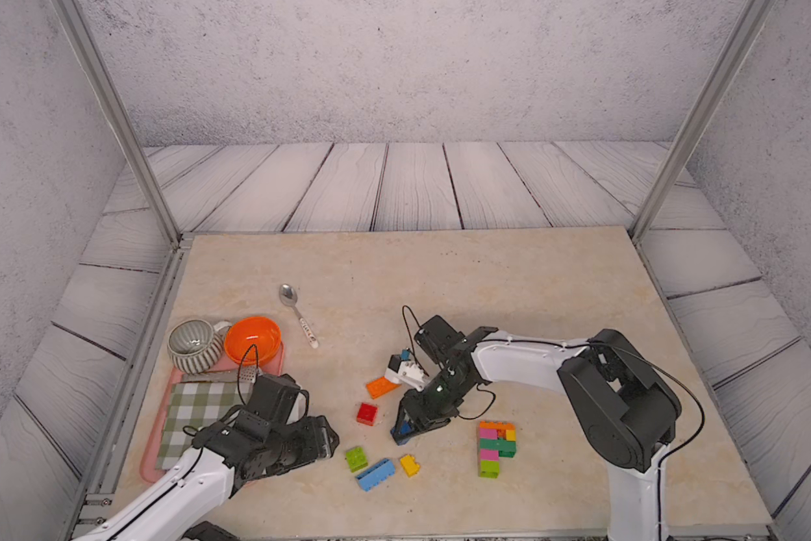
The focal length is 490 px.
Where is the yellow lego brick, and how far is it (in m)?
(408, 465), 0.858 m
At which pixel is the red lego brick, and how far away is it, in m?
(367, 413), 0.913 m
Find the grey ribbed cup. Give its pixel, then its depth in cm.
(195, 346), 101.8 cm
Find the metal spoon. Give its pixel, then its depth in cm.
(287, 291), 109.9 cm
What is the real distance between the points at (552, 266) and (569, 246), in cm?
8.5
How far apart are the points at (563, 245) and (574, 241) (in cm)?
3.1
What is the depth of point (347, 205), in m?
1.21
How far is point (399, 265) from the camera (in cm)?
117.8
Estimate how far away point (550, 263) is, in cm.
118.2
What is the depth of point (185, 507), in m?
0.52
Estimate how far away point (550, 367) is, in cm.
57.8
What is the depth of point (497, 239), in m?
1.24
